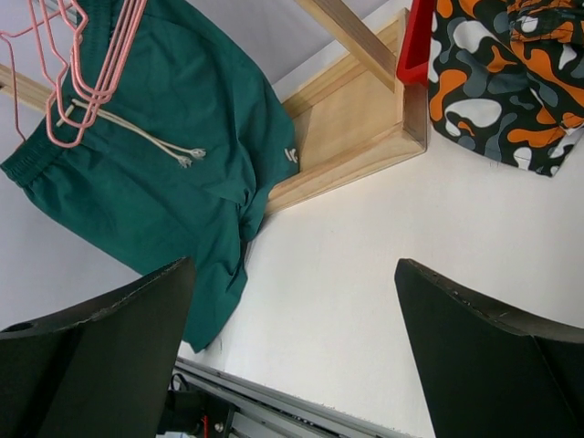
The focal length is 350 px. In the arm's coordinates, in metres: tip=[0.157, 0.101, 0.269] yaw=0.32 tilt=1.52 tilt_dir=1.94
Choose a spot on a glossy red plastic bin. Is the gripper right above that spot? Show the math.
Glossy red plastic bin: pixel (412, 64)
Where the gripper would land: (529, 359)
Offset right in the picture ≈ 0.011 m (as if seen from straight overhead; perspective puts the point's pixel left of the landing spot)
Offset up in the picture ≈ 0.340 m
Picture right, in the arm's axes = (cos(yaw), sin(yaw)) = (cos(0.32), sin(0.32)) = (0.949, 0.315)
Picture up, in the arm's axes = (-sin(yaw), cos(yaw)) = (-0.315, 0.949)
Move = offset right * picture right + offset up * picture up = 0.011 * (0.949, 0.315) + 0.340 * (-0.315, 0.949) = (-0.097, 0.326) m
Goal = tip + move = (0.157, 0.101) + (-0.097, 0.326) = (0.060, 0.427) m
Length of the move = sqrt((-0.097)^2 + 0.326^2) = 0.340 m
Lined up (within 0.02 m)? 0.340 >= 0.02, so no
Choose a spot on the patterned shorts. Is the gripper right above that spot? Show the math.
Patterned shorts: pixel (505, 75)
Where the gripper would land: (529, 359)
Offset right in the picture ≈ 0.088 m (as if seen from straight overhead; perspective puts the point's pixel left of the landing spot)
Offset up in the picture ≈ 0.236 m
Picture right, in the arm's axes = (cos(yaw), sin(yaw)) = (cos(0.32), sin(0.32)) = (0.949, 0.315)
Picture up, in the arm's axes = (-sin(yaw), cos(yaw)) = (-0.315, 0.949)
Move = offset right * picture right + offset up * picture up = 0.088 * (0.949, 0.315) + 0.236 * (-0.315, 0.949) = (0.009, 0.252) m
Goal = tip + move = (0.157, 0.101) + (0.009, 0.252) = (0.166, 0.353) m
Length of the move = sqrt(0.009^2 + 0.252^2) = 0.252 m
Lined up (within 0.02 m)? 0.252 >= 0.02, so no
